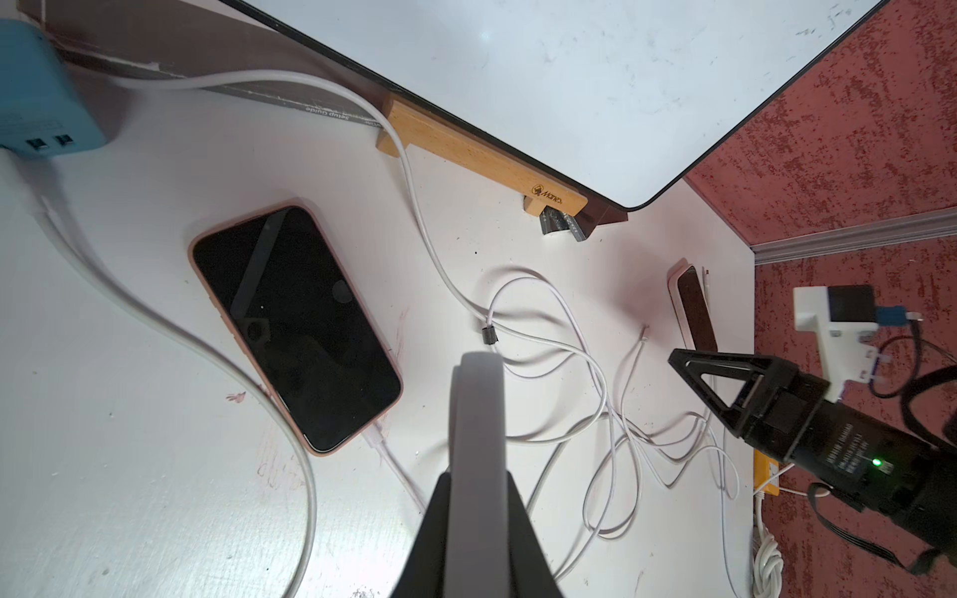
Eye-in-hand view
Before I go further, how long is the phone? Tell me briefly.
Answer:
Around 15 centimeters long.
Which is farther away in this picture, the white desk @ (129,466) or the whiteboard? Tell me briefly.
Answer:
The whiteboard, by depth.
